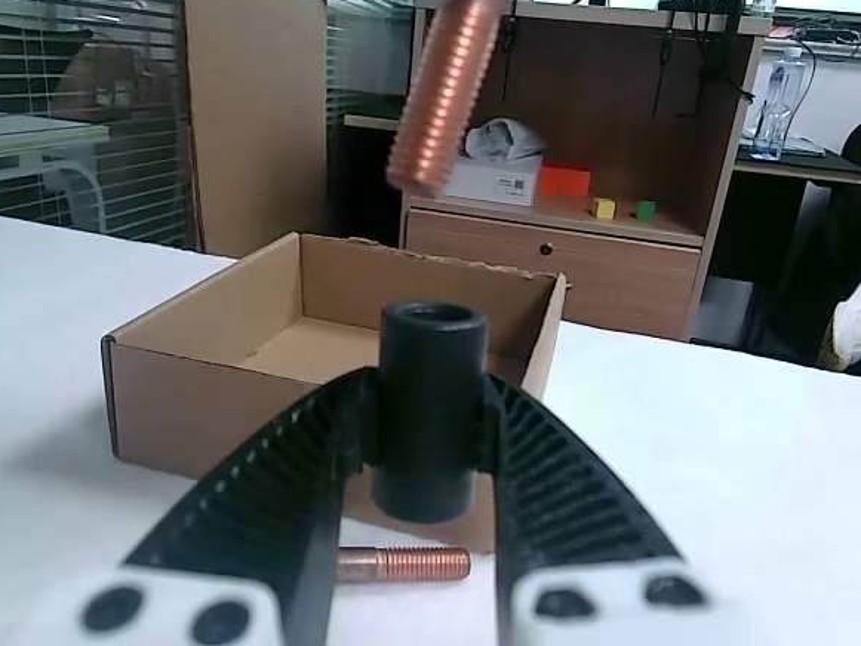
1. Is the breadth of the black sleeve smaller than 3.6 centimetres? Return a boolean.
true
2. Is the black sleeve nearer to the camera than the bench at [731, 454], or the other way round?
The black sleeve sits closer.
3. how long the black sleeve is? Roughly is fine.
Probably 4 centimetres.
